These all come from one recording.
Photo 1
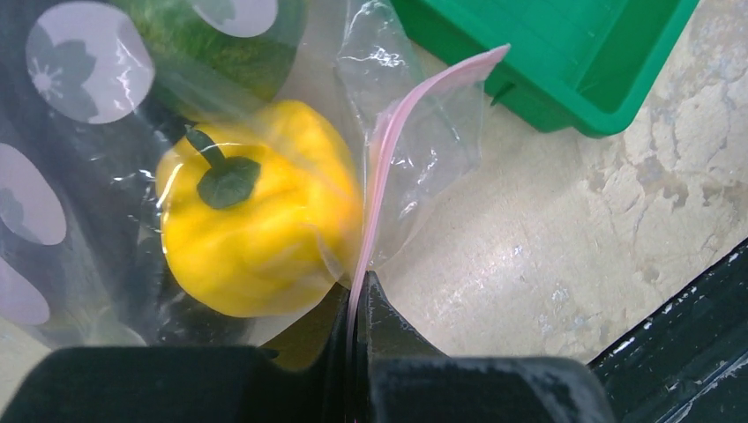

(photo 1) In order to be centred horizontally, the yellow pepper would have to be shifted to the right.
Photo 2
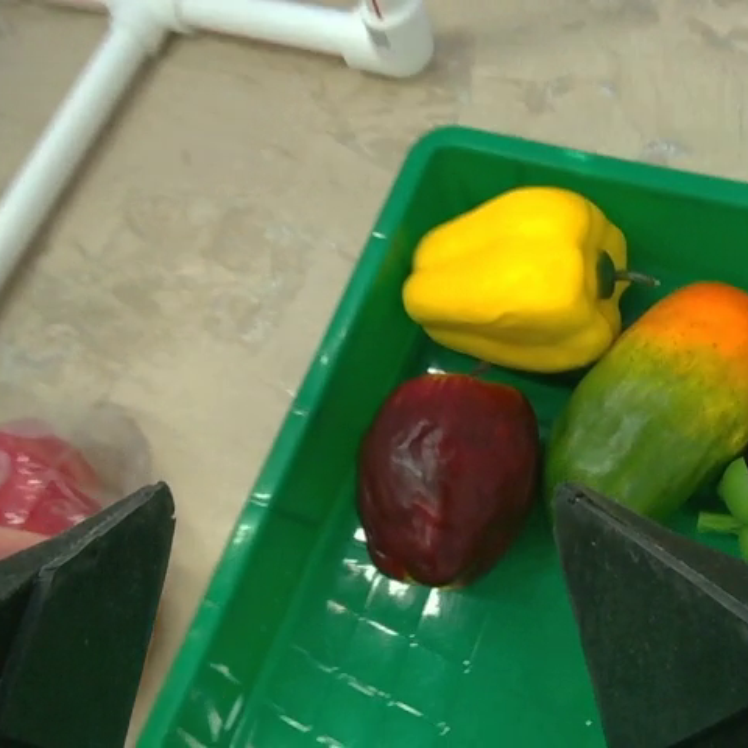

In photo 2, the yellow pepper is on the right.
